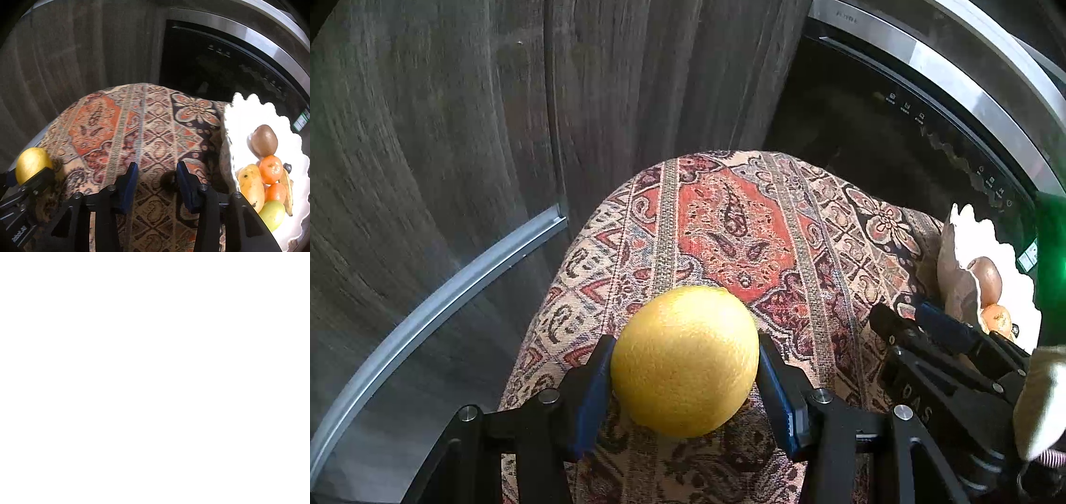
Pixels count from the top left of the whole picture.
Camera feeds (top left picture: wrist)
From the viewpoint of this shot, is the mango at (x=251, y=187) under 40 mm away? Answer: No
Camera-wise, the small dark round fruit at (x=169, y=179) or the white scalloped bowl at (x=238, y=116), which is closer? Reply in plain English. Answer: Comparing the small dark round fruit at (x=169, y=179) with the white scalloped bowl at (x=238, y=116), the nearer to the camera is the small dark round fruit.
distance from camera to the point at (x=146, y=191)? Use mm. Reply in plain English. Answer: The estimated depth of the point at (x=146, y=191) from the camera is 128 mm.
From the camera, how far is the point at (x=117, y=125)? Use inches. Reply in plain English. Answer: The estimated depth of the point at (x=117, y=125) from the camera is 7.2 in.
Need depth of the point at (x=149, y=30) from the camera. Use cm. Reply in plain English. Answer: The depth of the point at (x=149, y=30) is 30.9 cm.
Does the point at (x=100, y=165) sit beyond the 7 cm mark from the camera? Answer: Yes
